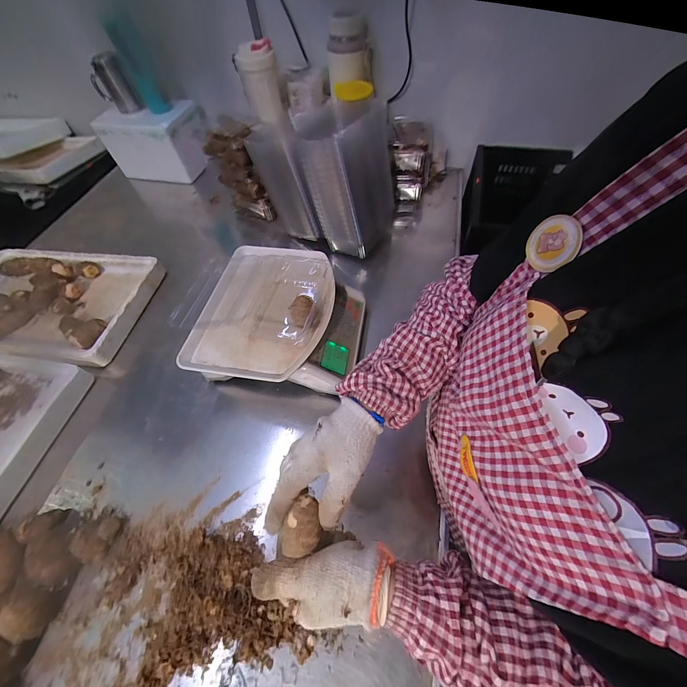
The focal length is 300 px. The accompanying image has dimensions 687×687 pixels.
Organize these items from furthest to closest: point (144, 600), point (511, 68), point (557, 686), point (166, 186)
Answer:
point (166, 186), point (511, 68), point (144, 600), point (557, 686)

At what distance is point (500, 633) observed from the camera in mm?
256

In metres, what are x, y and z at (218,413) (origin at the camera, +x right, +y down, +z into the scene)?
(-0.244, 0.138, 0.589)

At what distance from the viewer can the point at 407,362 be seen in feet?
1.15

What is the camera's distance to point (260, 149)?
2.304 feet

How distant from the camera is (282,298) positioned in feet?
1.90

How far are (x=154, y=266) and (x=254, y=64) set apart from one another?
1.823 feet

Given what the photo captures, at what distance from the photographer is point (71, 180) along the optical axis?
3.889 ft

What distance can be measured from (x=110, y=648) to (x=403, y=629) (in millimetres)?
433

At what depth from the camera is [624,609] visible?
0.521ft

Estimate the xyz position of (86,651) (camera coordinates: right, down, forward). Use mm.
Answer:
(-350, 419, 412)

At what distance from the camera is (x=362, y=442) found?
0.32 metres

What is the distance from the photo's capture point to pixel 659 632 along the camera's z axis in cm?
14.2

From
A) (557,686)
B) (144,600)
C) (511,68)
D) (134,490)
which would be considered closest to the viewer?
(557,686)

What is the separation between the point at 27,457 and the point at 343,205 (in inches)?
29.64

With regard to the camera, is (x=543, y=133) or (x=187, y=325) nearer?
(x=187, y=325)

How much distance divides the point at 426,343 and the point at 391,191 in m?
0.59

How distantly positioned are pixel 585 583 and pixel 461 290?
269 mm

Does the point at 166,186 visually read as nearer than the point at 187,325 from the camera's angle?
No

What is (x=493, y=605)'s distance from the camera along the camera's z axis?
0.27 meters

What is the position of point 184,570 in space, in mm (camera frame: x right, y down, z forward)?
(-231, 329, 437)

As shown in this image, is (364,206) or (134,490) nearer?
(134,490)

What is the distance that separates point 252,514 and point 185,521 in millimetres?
110
